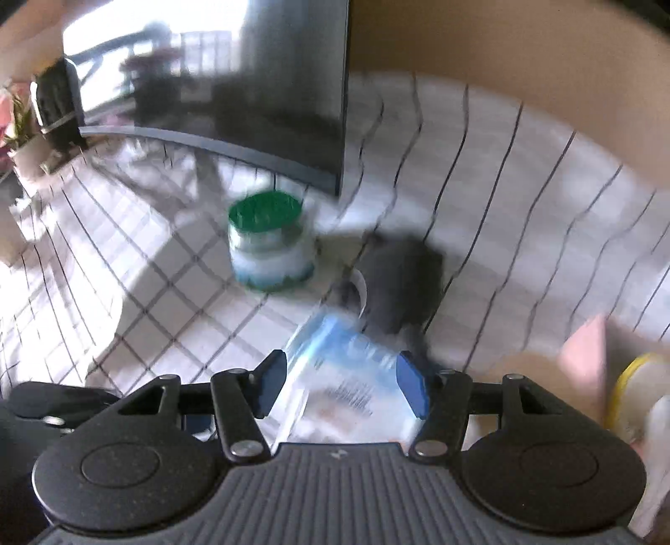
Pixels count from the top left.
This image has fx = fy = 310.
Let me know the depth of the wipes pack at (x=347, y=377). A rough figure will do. 230 mm
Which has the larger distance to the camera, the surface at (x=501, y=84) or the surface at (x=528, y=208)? The surface at (x=528, y=208)
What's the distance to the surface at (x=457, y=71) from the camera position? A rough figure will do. 236 mm
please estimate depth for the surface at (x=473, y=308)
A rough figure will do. 286 mm
